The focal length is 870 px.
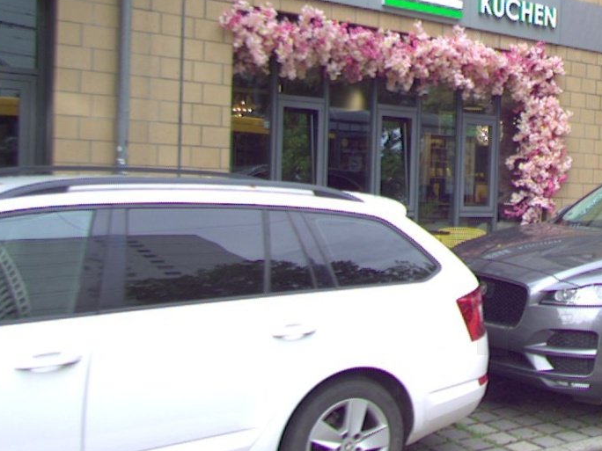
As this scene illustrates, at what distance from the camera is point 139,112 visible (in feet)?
28.5

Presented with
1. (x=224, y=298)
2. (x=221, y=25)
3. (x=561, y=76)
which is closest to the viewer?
(x=224, y=298)

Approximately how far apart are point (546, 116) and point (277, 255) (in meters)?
7.54

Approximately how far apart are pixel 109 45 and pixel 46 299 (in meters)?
5.44

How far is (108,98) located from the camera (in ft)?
28.1

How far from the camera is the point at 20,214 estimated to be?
3.75m

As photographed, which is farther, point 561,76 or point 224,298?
point 561,76

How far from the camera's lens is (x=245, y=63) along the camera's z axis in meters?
9.41

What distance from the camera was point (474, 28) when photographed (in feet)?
34.3

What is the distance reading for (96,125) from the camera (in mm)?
8523

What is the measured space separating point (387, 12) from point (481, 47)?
1.30 m

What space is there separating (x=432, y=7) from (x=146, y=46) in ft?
10.9

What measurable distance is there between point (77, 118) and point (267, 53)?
207cm

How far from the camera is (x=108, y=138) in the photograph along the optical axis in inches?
337

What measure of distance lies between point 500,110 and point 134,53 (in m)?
4.85

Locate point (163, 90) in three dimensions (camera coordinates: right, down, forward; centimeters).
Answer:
(-125, -124, 877)

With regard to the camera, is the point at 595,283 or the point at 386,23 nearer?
the point at 595,283

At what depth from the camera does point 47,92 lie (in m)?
8.64

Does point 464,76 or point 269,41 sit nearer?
point 269,41

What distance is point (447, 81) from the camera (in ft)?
35.0

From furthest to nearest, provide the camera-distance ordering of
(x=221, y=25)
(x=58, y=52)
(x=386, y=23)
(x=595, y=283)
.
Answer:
(x=386, y=23) > (x=221, y=25) > (x=58, y=52) > (x=595, y=283)

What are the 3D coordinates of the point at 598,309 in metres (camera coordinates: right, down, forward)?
(1.78, 0.50, 5.07)

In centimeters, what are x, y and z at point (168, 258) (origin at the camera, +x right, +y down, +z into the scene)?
(-72, 18, 532)
